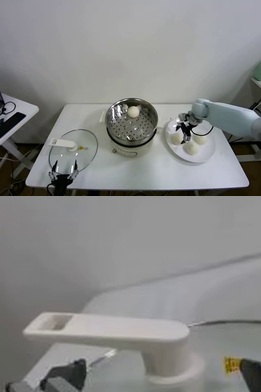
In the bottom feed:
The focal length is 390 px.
<question>Between pixel [130, 365] and pixel [21, 217], which is nearer the lens? Answer in JSON.</question>
<answer>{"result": "pixel [130, 365]"}</answer>
<question>How far apart are pixel [222, 223] and pixel [8, 230] in real space, point to point (inches)? Answer in JSON.</question>
<answer>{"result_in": 16.4}</answer>
<question>So how much further back is pixel [18, 308] than pixel [182, 329], then (inches)? Answer in JSON.</question>
<answer>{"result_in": 20.0}</answer>
<question>What distance is pixel [8, 230] from the camera at (inches)? Answer in JSON.</question>
<answer>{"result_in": 30.6}</answer>
<question>How far does the camera sit from pixel [222, 223] (inches)? Answer in JSON.</question>
<answer>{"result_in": 26.5}</answer>
